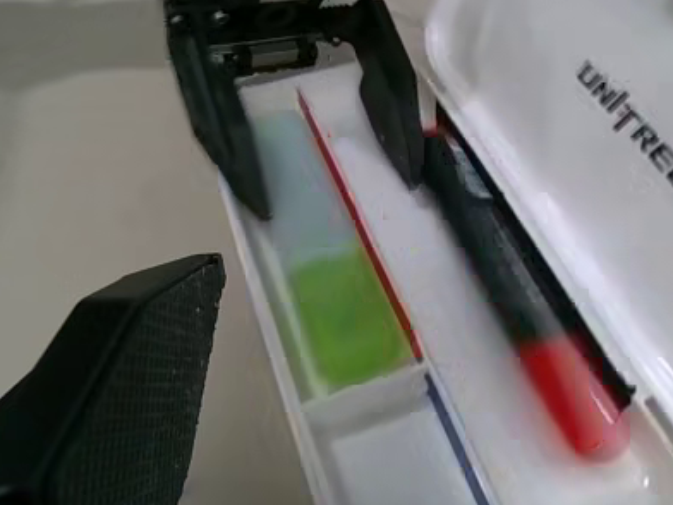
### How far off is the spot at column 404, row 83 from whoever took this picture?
Roughly 10.0in.

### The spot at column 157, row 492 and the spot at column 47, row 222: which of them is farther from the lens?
The spot at column 47, row 222.

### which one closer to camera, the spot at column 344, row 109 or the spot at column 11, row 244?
The spot at column 11, row 244.

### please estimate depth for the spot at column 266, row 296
Roughly 8.6in.

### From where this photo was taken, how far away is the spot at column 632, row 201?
Roughly 8.9in.

